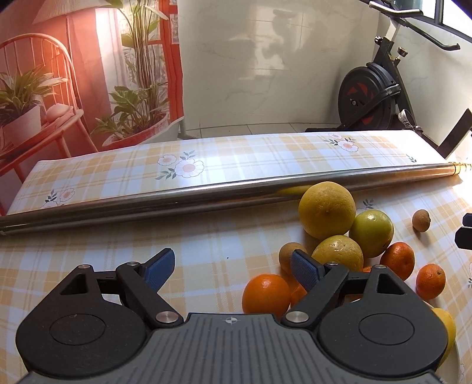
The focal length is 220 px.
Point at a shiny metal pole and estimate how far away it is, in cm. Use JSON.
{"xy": [220, 196], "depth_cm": 21.8}
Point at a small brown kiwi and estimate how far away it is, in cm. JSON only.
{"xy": [286, 252], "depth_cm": 17.5}
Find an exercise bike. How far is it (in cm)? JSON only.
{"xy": [372, 97], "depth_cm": 90.1}
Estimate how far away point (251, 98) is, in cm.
124.4
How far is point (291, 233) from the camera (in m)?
0.213
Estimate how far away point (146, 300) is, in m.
0.068
